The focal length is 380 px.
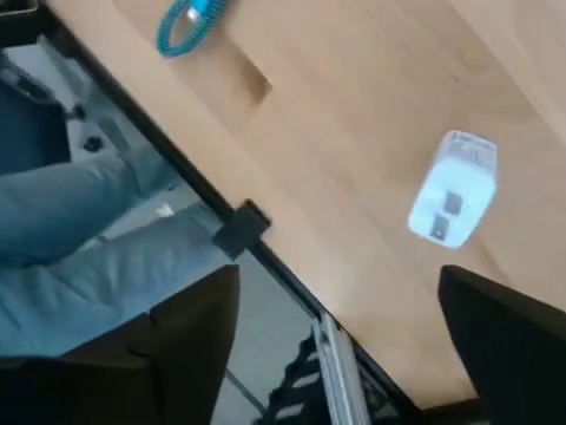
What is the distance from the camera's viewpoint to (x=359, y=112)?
0.21 meters

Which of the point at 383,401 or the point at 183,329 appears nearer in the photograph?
the point at 183,329

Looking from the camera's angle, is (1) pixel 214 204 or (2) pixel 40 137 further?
(2) pixel 40 137

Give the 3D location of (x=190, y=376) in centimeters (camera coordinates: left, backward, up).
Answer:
(1.8, -7.3, -3.1)

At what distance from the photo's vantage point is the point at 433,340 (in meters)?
0.26

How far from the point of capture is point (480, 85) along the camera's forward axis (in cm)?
17.3

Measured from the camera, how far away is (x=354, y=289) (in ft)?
0.89

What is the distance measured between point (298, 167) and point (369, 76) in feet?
0.23

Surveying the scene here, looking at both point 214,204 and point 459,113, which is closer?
point 459,113

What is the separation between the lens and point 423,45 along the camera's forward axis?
0.18m

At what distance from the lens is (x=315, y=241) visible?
0.27 m

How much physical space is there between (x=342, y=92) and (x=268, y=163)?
7.0cm

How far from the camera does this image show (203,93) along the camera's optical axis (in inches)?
9.72

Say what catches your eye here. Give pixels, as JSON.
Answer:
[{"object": "small white block", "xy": [454, 188]}]

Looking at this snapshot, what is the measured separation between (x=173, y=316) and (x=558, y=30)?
0.18 metres

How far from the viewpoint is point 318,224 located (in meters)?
0.26

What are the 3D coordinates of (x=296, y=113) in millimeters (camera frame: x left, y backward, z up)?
(-8, -224, 57)

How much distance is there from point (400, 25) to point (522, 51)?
0.179 ft
